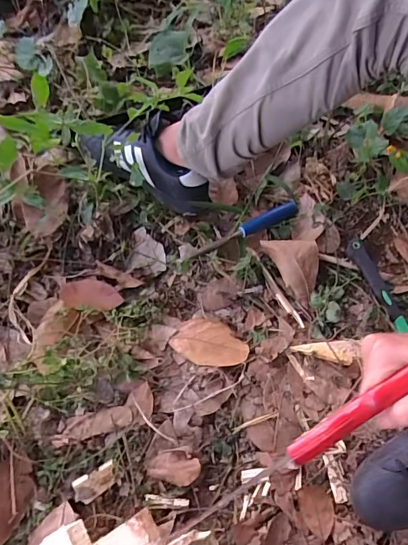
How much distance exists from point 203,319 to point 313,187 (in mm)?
297

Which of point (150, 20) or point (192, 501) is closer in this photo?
point (192, 501)

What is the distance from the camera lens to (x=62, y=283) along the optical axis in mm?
708

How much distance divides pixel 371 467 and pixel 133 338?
371mm

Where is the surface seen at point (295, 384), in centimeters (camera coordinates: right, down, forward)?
(13.5, 16.2, 60.3)

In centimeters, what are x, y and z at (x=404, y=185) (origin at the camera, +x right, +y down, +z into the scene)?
(35.0, -15.1, 70.3)

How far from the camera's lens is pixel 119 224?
2.457ft

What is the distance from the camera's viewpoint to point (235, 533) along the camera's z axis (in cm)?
53.3

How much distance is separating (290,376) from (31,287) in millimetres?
440

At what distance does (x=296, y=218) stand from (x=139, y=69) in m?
0.49

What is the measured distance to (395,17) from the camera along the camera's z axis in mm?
394

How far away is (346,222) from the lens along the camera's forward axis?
2.303ft

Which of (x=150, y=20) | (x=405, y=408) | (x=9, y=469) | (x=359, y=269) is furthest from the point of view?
(x=150, y=20)

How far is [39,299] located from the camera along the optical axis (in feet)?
2.34

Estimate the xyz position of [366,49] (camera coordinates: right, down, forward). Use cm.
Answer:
(17.3, -23.6, 43.2)

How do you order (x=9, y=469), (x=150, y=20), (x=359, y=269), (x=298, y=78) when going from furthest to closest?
(x=150, y=20), (x=359, y=269), (x=9, y=469), (x=298, y=78)

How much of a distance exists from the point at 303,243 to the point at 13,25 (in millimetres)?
911

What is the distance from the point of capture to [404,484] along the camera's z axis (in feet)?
1.62

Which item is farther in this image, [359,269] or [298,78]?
[359,269]

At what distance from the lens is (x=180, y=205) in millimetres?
706

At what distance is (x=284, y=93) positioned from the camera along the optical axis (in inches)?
20.20

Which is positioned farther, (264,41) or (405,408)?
(264,41)

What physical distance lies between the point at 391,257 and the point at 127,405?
47.7cm
